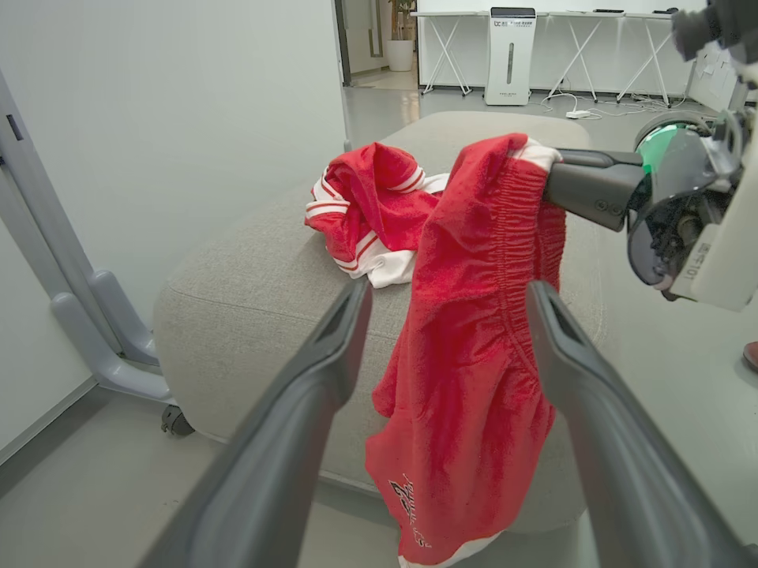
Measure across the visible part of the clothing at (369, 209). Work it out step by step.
Actual size ~ 13.6 cm
Edges: (347, 272), (392, 147)
Size in pixels = sqrt((392 - 347)**2 + (272 - 147)**2) = 133 px
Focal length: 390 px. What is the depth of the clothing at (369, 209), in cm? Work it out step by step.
Depth = focal length * actual size / size in pixels = 390 * 13.6 / 133 = 39.9 cm
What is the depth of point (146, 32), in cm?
65.0
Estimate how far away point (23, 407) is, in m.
0.538
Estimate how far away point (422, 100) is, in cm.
355.5
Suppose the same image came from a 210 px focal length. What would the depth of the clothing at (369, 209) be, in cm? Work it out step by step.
Depth = focal length * actual size / size in pixels = 210 * 13.6 / 133 = 21.5 cm
